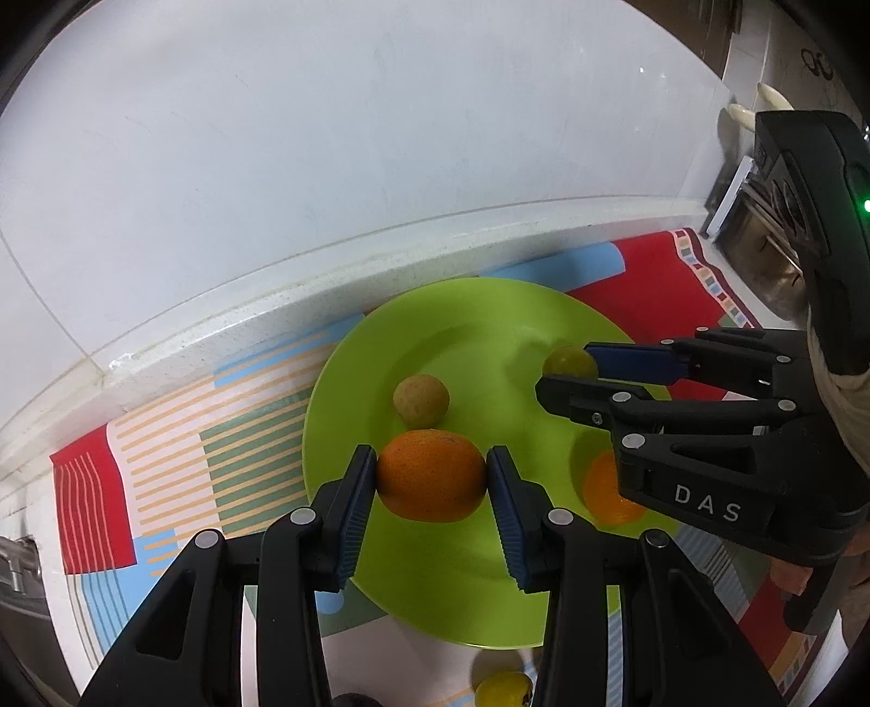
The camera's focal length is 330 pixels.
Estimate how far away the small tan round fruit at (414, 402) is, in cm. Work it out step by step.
Physical span: about 2.9 cm
Opposite edges: (392, 402), (449, 402)
Apparent span = 449 - 392 = 57 px
Depth = focal length * physical span / apparent span = 330 * 2.9 / 57 = 16.8 cm
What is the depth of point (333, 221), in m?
0.165
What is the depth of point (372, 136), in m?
0.134
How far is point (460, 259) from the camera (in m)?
0.213
